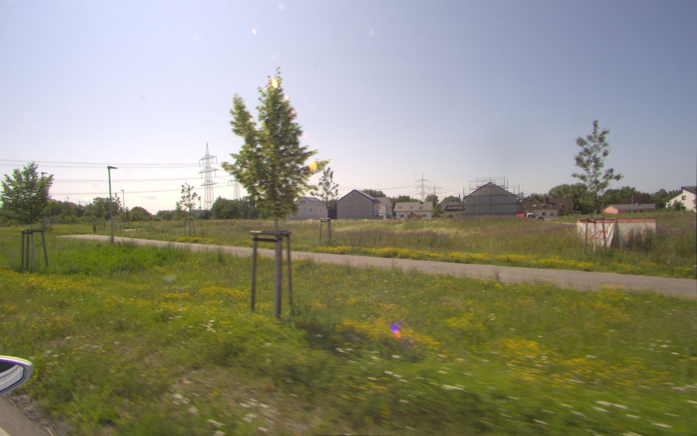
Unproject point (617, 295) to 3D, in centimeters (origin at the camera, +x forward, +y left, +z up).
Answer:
(879, -662, -168)

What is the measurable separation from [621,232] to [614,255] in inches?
153

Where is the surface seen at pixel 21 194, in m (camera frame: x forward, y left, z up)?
(13.56, 12.47, 1.10)

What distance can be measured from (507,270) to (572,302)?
16.5ft

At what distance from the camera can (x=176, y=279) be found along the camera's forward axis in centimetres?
1221

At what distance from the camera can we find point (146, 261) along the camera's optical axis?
15407 millimetres

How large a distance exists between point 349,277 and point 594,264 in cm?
979

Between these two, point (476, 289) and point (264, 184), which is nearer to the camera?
point (264, 184)

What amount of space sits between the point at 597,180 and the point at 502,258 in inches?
203

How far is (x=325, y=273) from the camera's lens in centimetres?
1298

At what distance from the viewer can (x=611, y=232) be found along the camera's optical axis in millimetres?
17767

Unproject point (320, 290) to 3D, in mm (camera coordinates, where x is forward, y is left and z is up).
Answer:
(9973, 800, -1777)

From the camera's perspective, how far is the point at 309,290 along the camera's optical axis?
982cm

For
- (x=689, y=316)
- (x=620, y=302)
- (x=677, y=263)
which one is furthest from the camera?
(x=677, y=263)

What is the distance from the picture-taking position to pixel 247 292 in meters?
10.1

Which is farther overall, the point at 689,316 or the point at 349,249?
the point at 349,249

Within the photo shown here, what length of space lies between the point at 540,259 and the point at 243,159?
47.8 feet

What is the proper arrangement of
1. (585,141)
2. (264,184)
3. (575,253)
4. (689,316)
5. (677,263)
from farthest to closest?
1. (575,253)
2. (585,141)
3. (677,263)
4. (689,316)
5. (264,184)

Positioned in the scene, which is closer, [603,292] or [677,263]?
[603,292]

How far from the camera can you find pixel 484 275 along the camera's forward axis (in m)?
11.1

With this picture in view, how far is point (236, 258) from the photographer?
15.8 meters

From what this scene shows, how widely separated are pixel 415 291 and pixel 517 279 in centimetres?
309

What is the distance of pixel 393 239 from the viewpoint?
2389 cm
